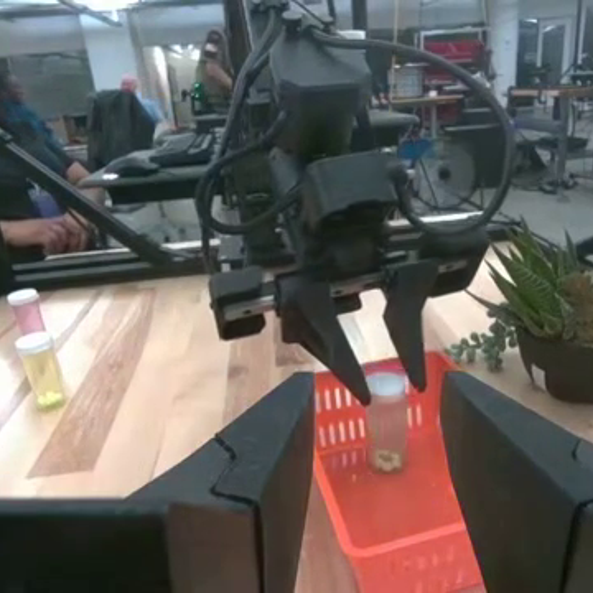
The correct sideways move for the gripper to avoid the basket @ (397, 521) is to the left.
Best lateral move for the gripper to line up with the white cap @ (35, 343): left.
The answer for where the basket @ (397, 521) is vertically in the image relative to the white cap @ (35, 343) is down.
